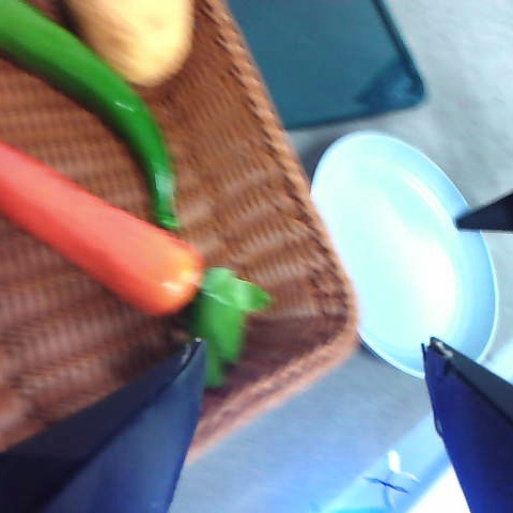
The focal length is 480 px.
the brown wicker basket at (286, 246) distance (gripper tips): 6.4 in
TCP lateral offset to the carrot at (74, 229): left: 4.5 in
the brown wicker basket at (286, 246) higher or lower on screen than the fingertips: higher
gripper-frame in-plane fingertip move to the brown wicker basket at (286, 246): left: 0.7 in, down: 1.0 in
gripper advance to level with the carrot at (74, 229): 4.0 in
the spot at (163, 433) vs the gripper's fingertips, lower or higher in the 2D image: lower
